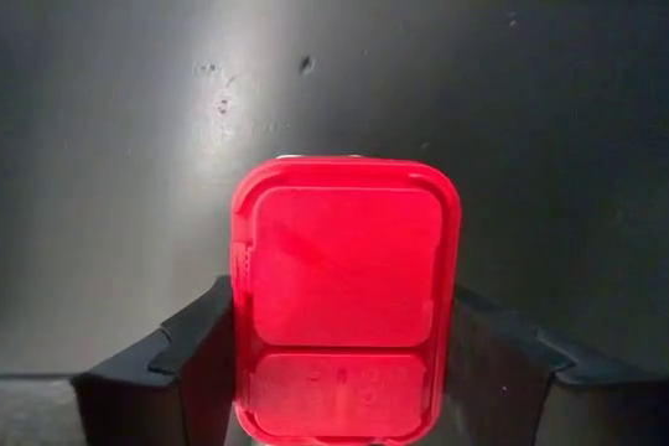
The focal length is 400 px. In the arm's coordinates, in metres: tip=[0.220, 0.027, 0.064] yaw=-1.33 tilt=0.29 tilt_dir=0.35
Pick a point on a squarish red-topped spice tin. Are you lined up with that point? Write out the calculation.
Squarish red-topped spice tin: at (343, 265)
Where the gripper would land: (331, 296)
Gap right in the picture ≈ 0.001 m
Gap up in the picture ≈ 0.013 m
Picture right, in the arm's axes = (cos(yaw), sin(yaw)) = (cos(-1.33), sin(-1.33)) = (0.238, -0.971)
Picture up, in the arm's axes = (-sin(yaw), cos(yaw)) = (0.971, 0.238)
Move = gap right * picture right + gap up * picture up = 0.001 * (0.238, -0.971) + 0.013 * (0.971, 0.238) = (0.013, 0.002) m
New position = tip + move = (0.220, 0.027) + (0.013, 0.002) = (0.233, 0.029) m
Distance to move = sqrt(0.013^2 + 0.002^2) = 0.013 m
Lined up (within 0.02 m)? 0.013 < 0.02, so yes
